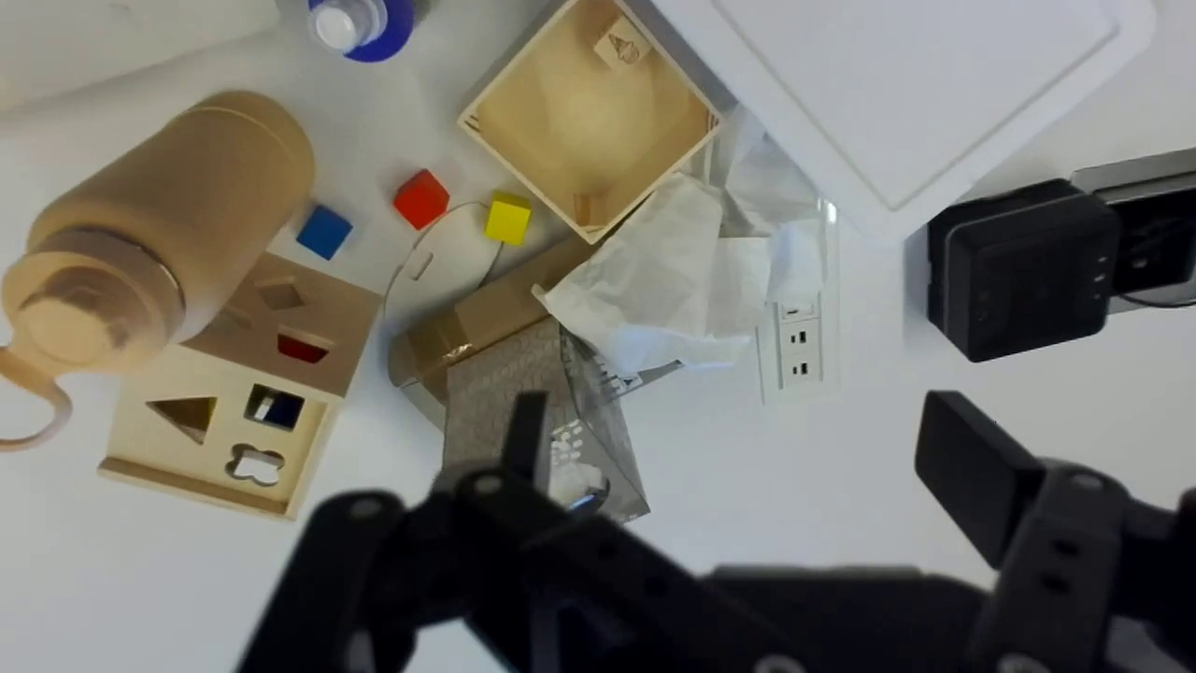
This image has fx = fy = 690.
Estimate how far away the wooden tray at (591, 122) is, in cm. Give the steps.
True size ≈ 13.4 cm
Opposite edges: (525, 45), (655, 187)
Size in the image = √((655 - 525)² + (187 - 45)²) = 193 px
Distance from the camera = focal length · true size / size in the image = 690 · 13.4 / 193 = 47.9 cm
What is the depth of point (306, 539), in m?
0.100
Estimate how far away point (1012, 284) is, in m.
0.570
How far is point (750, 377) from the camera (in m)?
0.680
